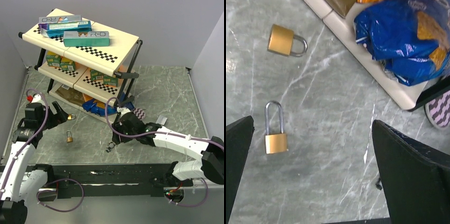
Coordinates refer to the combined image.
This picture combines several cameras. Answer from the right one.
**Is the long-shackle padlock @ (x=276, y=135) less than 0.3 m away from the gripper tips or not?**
yes

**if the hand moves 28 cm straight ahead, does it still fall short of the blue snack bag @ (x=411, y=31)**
no

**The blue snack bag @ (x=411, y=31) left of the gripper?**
no

